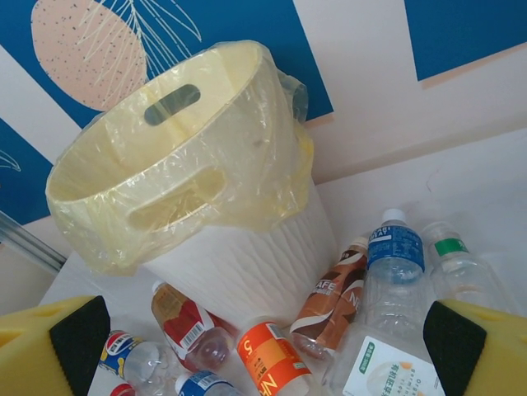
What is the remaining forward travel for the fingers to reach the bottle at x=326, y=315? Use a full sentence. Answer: The forward offset of the bottle at x=326, y=315 from the gripper's fingertips along the gripper's pointing direction is 7.5in.
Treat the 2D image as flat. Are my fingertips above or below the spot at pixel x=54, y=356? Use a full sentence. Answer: In the 2D image, the fingertips are above the spot at pixel x=54, y=356.
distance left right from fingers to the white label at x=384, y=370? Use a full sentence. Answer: The side-to-side move that centers the gripper on the white label at x=384, y=370 is 4.4in right.
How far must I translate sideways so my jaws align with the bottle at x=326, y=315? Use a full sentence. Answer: For the fingers to line up with the bottle at x=326, y=315, the hand should shift 2.7in right.
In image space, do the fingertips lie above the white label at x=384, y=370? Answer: Yes.
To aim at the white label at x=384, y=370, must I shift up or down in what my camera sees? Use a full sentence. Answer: Pointing the TCP at the white label at x=384, y=370 means moving it in the image down.
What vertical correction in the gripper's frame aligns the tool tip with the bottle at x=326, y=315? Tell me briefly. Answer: It's 8.0in down.
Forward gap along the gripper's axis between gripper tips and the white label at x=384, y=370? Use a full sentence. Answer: The white label at x=384, y=370 lies ahead of the gripper tips, along the gripper axis, by 5.0in.
